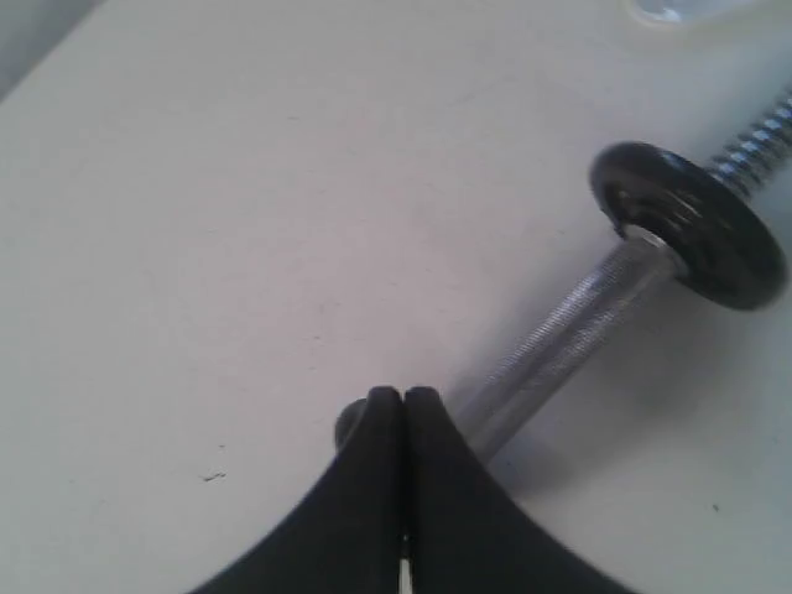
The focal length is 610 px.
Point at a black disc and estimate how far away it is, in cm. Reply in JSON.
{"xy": [647, 188], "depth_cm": 22.9}
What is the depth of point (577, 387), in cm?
28.4
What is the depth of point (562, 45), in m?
0.373
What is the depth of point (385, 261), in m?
0.355
